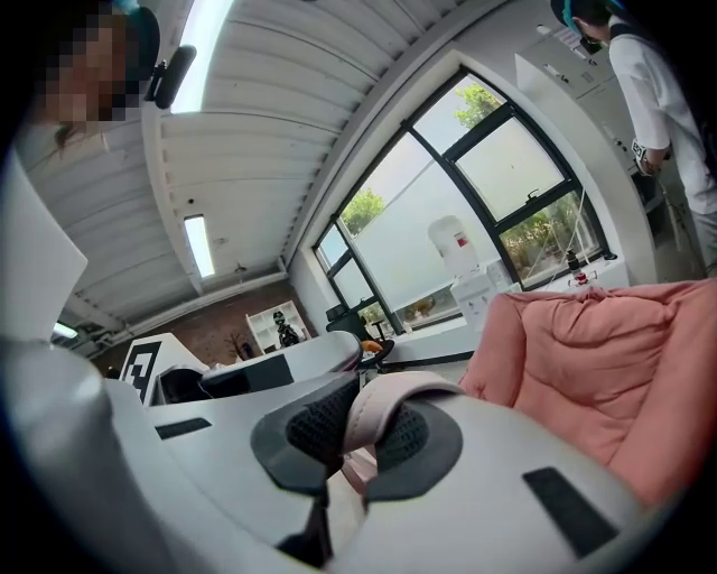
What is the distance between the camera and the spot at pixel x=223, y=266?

2.51 m.

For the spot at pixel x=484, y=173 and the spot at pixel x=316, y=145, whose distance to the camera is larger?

The spot at pixel x=316, y=145.

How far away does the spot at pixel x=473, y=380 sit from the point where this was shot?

0.46 m.

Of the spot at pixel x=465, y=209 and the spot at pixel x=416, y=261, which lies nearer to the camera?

The spot at pixel x=465, y=209.

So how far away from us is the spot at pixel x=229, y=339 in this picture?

2.67 m.

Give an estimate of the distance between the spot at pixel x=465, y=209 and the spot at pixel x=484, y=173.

0.40 m.

